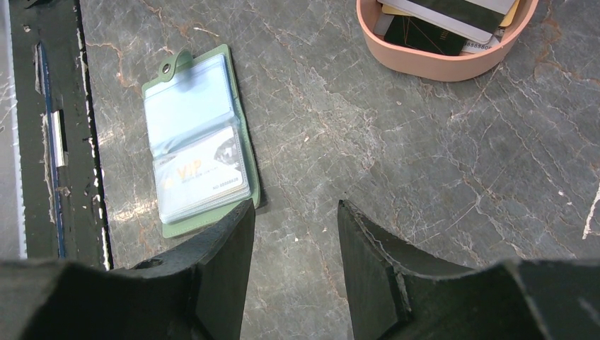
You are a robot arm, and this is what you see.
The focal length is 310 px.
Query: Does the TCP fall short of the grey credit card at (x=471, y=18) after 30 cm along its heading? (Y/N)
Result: N.
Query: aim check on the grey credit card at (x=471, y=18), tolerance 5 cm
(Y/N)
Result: N.
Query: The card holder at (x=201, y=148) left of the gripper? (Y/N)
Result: Y.
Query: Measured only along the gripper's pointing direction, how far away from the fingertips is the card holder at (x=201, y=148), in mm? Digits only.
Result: 103
